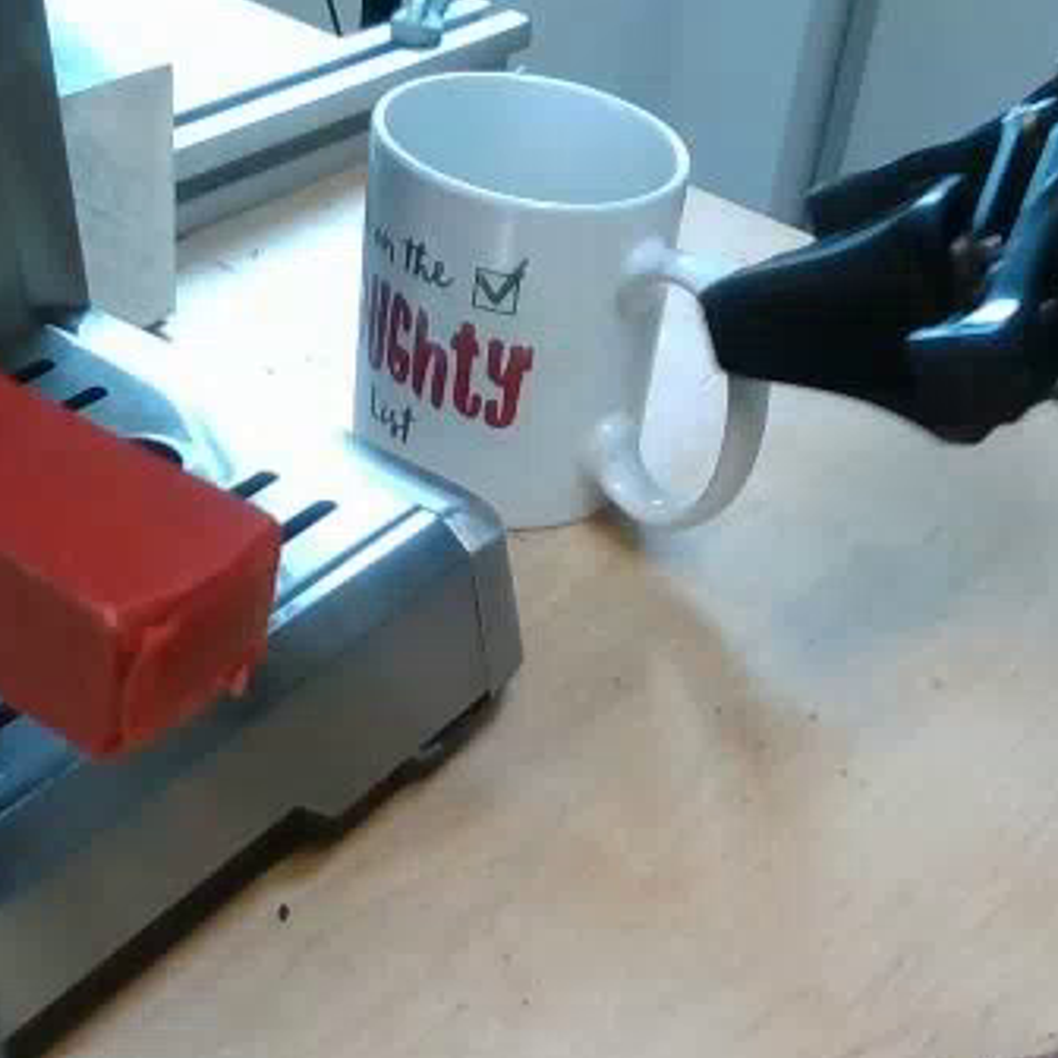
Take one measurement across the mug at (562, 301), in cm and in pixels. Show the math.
Physical span ≈ 11.7 cm
Edge pixels: (562, 83), (562, 521)
Span in pixels = 521 − 83 = 438 px
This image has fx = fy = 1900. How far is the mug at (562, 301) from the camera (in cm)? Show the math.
Distance from the camera = focal length × physical span ÷ span in pixels = 1900 × 11.7 ÷ 438 = 50.8 cm
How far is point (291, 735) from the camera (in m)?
0.37
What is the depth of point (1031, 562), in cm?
54.0
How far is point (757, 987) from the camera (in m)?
0.39
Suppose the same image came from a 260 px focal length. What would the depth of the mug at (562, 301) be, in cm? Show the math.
Distance from the camera = focal length × physical span ÷ span in pixels = 260 × 11.7 ÷ 438 = 6.9 cm
